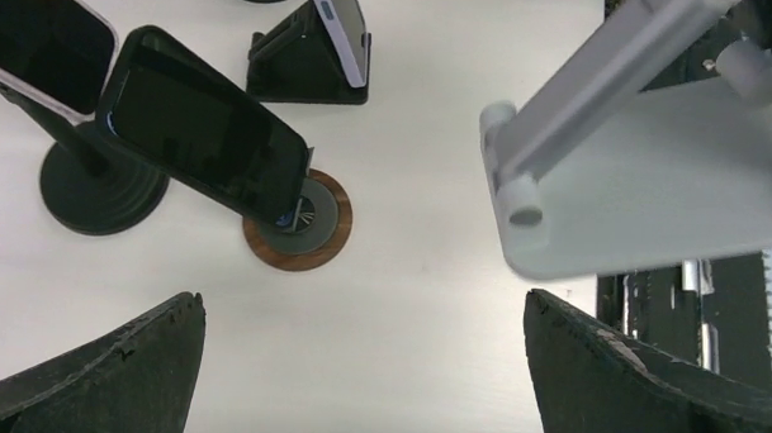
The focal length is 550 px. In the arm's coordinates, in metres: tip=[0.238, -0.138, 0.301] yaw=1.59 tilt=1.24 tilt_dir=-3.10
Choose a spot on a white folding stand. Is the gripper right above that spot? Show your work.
White folding stand: at (702, 170)
Going straight down, the gripper lands at: (394, 392)
Error right in the picture ≈ 0.099 m
Error up in the picture ≈ 0.037 m
Picture right, in the arm's axes = (cos(yaw), sin(yaw)) = (cos(1.59), sin(1.59)) = (-0.019, 1.000)
Picture up, in the arm's axes = (-sin(yaw), cos(yaw)) = (-1.000, -0.019)
Move = error right × picture right + error up × picture up = 0.099 × (-0.019, 1.000) + 0.037 × (-1.000, -0.019) = (-0.039, 0.098) m
New position = tip + move = (0.238, -0.138) + (-0.039, 0.098) = (0.199, -0.040) m
Length of the move = √((-0.039)² + 0.098²) = 0.105 m
Lined up (within 0.02 m)? 0.105 ≥ 0.02, so no
